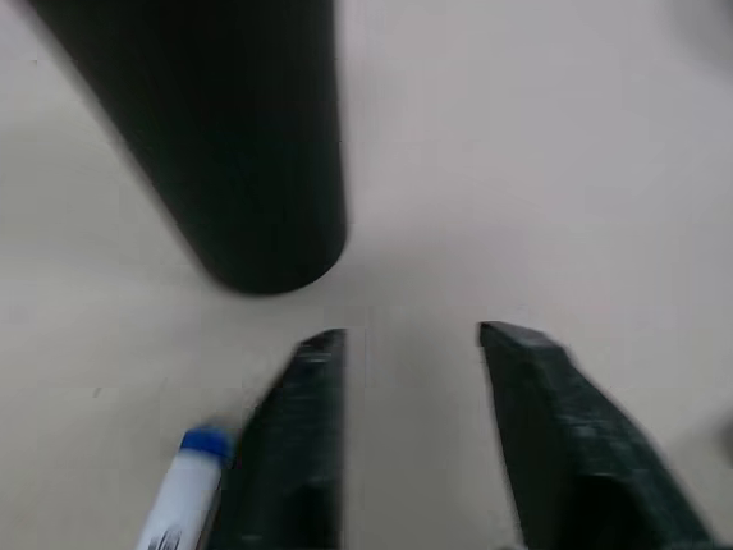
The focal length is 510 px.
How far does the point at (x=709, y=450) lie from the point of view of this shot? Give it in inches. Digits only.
5.4
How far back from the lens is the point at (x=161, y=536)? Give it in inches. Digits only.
4.8
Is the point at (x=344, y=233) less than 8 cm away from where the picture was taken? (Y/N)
N.
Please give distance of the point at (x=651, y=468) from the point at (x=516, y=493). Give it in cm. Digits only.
2.5
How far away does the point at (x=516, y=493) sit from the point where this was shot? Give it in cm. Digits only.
8.3
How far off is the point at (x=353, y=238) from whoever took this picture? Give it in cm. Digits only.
19.1
